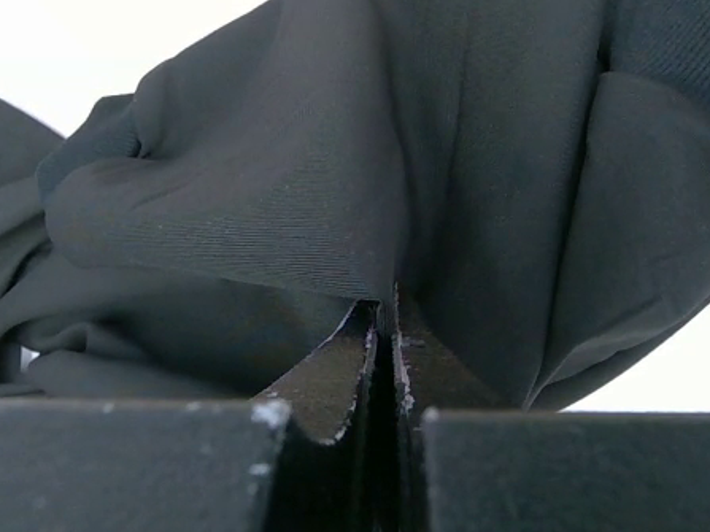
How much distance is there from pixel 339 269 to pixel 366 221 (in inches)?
0.52

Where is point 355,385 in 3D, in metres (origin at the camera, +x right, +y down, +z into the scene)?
(0.000, 0.017, 0.090)

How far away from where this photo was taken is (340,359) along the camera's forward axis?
0.10 metres

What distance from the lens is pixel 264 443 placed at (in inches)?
1.37

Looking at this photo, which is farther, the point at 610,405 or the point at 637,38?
the point at 610,405

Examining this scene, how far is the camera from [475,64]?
17.5 cm

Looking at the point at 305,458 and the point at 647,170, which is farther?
the point at 647,170

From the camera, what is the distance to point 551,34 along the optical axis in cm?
16.9

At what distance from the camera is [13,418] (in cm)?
3.6

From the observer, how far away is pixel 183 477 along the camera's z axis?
0.110 feet

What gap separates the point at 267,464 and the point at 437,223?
5.56 inches

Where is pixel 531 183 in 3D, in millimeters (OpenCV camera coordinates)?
(49, -23, 168)

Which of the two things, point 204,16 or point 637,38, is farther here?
point 204,16

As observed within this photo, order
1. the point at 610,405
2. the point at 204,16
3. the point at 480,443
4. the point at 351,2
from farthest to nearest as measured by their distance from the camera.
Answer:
the point at 204,16, the point at 610,405, the point at 351,2, the point at 480,443

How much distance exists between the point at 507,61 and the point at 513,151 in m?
0.03

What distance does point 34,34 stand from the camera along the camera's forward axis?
1.226ft

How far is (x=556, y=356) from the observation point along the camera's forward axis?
0.17 meters

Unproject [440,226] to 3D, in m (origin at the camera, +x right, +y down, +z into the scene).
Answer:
(0.024, -0.011, 0.172)

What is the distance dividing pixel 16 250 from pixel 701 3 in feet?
1.06

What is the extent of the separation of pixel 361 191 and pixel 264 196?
0.03m

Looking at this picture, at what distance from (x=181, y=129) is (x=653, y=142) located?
0.15 metres

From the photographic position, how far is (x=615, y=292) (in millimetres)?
165

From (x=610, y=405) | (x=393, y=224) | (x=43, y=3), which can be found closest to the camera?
(x=393, y=224)
